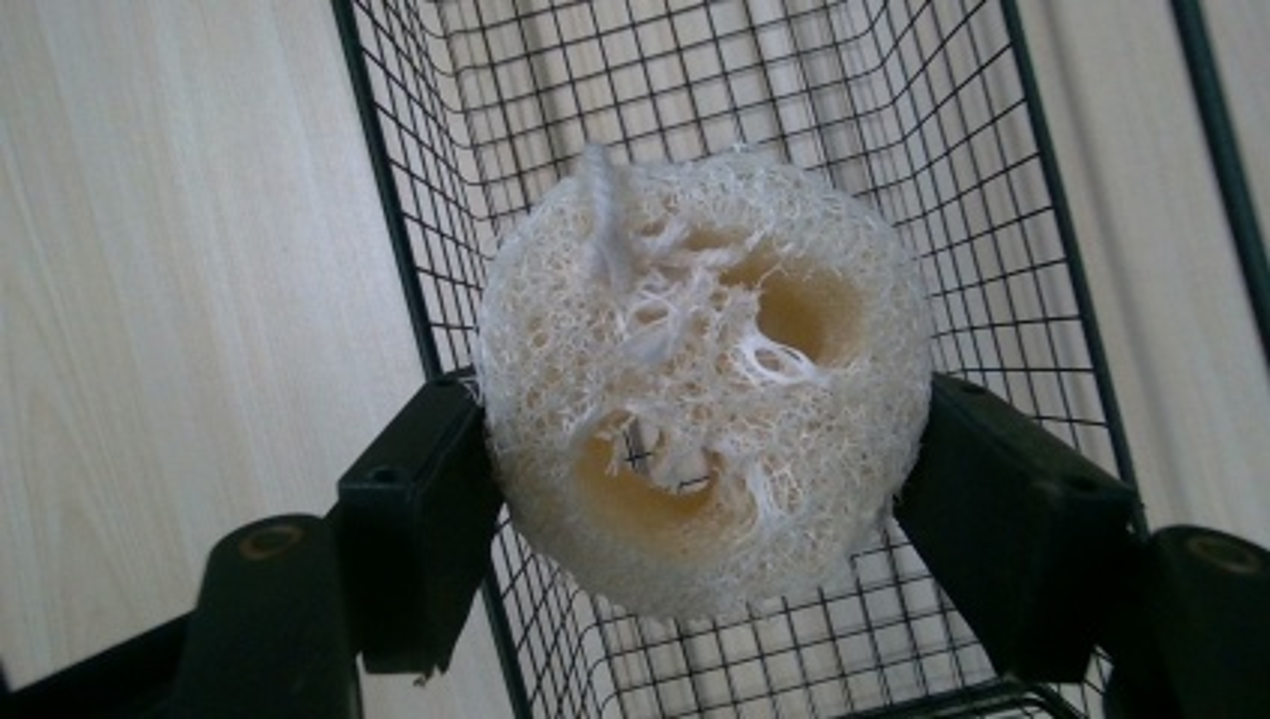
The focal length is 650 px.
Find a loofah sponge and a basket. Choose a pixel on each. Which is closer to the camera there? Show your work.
Loofah sponge: at (702, 352), depth: about 6.9 cm
Basket: at (876, 88), depth: about 21.9 cm
Compare the depths: 6.9 < 21.9
Closer to the camera: loofah sponge
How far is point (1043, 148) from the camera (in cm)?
14.6
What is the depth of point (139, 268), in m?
0.231
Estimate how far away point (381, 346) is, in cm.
22.8
